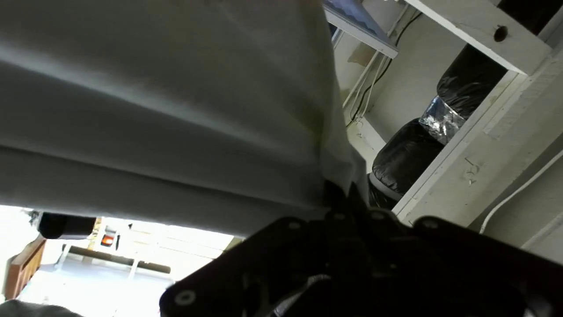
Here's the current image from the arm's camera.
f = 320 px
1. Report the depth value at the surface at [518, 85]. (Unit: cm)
about 96.1 cm
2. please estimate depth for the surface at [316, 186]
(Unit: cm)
about 17.2 cm
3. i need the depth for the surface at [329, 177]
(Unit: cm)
about 15.8 cm
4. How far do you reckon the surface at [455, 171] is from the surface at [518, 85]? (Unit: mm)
about 327 mm
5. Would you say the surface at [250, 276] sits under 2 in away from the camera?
no
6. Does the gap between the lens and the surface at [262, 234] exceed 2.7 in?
yes
